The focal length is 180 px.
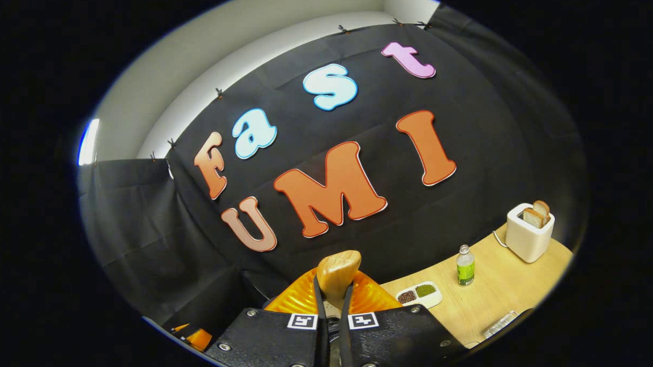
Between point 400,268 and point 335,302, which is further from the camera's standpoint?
point 400,268

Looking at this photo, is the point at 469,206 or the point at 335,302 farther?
the point at 469,206

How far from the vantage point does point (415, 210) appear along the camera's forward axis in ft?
1.949

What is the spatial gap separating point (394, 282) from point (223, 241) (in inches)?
38.67

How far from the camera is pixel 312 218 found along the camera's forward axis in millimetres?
667

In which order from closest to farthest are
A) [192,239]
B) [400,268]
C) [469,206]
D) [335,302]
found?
[335,302], [469,206], [400,268], [192,239]

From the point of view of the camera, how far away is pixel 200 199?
828mm

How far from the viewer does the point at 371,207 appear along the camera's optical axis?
0.619m

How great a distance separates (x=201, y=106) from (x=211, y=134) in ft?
0.901

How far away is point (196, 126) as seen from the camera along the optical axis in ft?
2.426

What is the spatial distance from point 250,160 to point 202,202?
1.605ft

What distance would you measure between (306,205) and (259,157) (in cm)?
30.7

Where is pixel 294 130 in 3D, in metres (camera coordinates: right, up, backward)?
(-0.125, 0.238, -0.637)

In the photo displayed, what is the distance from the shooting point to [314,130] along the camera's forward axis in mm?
621

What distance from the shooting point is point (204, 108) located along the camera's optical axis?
28.22 inches

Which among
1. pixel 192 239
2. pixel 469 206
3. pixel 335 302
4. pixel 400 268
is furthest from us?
pixel 192 239

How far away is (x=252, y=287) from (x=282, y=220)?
0.682 meters

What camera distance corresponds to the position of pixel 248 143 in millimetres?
690

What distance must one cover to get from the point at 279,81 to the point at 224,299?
1307 millimetres

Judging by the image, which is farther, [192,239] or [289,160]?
[192,239]

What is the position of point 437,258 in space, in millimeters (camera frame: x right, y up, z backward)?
(517, -391, -598)

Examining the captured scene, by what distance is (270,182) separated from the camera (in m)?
0.682

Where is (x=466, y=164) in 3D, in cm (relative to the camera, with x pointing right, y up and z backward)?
(56.4, 9.4, -52.0)
